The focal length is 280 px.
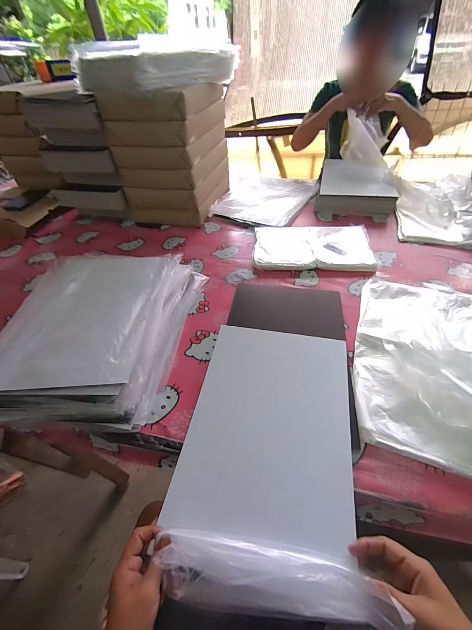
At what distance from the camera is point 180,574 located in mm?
328

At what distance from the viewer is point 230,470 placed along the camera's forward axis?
1.437 ft

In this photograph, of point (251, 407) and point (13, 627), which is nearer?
point (251, 407)

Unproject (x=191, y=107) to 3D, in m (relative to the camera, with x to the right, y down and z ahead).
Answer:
(-0.124, -0.580, 0.786)

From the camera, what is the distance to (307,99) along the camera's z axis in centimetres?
159.3

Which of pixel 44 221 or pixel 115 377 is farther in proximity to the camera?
pixel 44 221

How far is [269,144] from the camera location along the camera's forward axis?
1729 mm

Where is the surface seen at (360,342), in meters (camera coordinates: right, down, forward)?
(0.252, 0.056, 0.569)

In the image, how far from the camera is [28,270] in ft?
2.781

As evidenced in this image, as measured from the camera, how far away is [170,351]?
22.98 inches

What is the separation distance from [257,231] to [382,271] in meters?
0.385

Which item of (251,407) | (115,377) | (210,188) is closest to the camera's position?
(115,377)

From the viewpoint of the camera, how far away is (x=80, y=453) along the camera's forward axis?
101.7 centimetres

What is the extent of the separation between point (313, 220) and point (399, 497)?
2.751ft

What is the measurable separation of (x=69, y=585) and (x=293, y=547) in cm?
113.2

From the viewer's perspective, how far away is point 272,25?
1456 mm

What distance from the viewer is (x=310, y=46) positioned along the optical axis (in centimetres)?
147.8

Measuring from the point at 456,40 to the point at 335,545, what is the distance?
213.9 cm

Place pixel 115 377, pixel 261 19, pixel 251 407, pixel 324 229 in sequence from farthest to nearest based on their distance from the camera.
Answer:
pixel 261 19
pixel 324 229
pixel 251 407
pixel 115 377

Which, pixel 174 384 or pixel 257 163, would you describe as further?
pixel 257 163

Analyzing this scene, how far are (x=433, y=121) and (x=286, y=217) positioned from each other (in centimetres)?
123.6

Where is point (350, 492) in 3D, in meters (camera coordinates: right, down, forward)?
(0.155, 0.241, 0.381)

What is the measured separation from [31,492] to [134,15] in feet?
8.958
